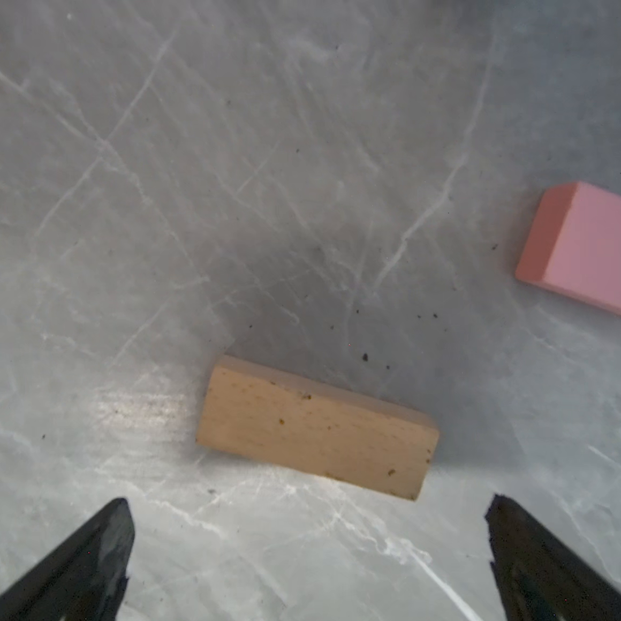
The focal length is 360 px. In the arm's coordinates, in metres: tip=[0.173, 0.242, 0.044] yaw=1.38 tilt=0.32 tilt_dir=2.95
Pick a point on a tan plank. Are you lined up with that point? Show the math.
Tan plank: at (278, 418)
Spot straight below the gripper: (307, 469)
Offset right in the image: about -0.009 m
Offset up in the image: about 0.017 m
Image right, in the arm's axes = (cos(yaw), sin(yaw)) = (cos(1.38), sin(1.38)) = (0.190, 0.982)
Image up, in the arm's axes = (-sin(yaw), cos(yaw)) = (-0.982, 0.190)
Move = offset right * image right + offset up * image up = -0.009 * (0.190, 0.982) + 0.017 * (-0.982, 0.190) = (-0.018, -0.006) m
New position = tip + move = (0.173, 0.242) + (-0.018, -0.006) = (0.155, 0.236) m
Distance to move = sqrt((-0.018)^2 + (-0.006)^2) = 0.019 m
Lined up (within 0.02 m)? 0.019 < 0.02, so yes
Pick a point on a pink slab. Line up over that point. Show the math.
Pink slab: at (610, 252)
Spot straight below the gripper: (307, 469)
Offset right in the image: about 0.093 m
Offset up in the image: about 0.064 m
Image right, in the arm's axes = (cos(yaw), sin(yaw)) = (cos(1.38), sin(1.38)) = (0.190, 0.982)
Image up, in the arm's axes = (-sin(yaw), cos(yaw)) = (-0.982, 0.190)
Move = offset right * image right + offset up * image up = 0.093 * (0.190, 0.982) + 0.064 * (-0.982, 0.190) = (-0.045, 0.103) m
New position = tip + move = (0.173, 0.242) + (-0.045, 0.103) = (0.128, 0.345) m
Distance to move = sqrt((-0.045)^2 + 0.103^2) = 0.112 m
Lined up before moving (within 0.02 m)? 0.112 >= 0.02, so no
